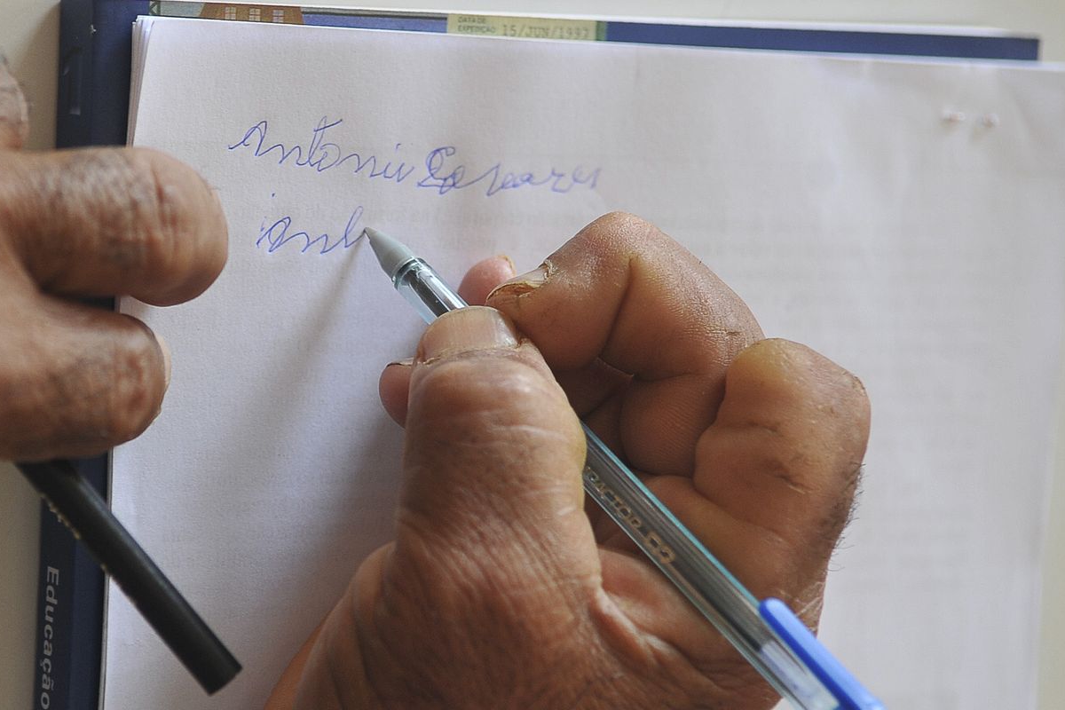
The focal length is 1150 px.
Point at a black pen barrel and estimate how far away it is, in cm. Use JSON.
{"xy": [133, 571], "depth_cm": 23.6}
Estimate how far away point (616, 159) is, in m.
0.347
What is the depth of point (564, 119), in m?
0.341
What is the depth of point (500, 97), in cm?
33.6
